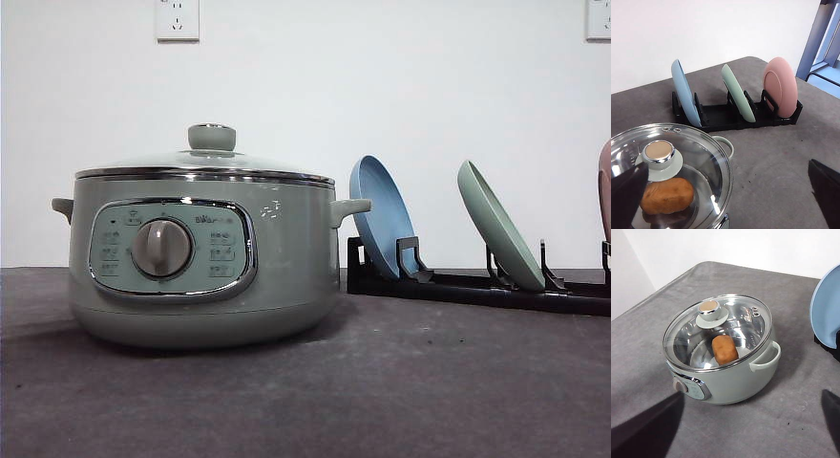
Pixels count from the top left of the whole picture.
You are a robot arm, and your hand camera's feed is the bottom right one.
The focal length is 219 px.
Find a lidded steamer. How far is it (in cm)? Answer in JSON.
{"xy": [734, 385], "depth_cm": 42.4}
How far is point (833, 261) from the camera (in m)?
0.73
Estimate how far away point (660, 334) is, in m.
0.72
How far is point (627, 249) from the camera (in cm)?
134.3
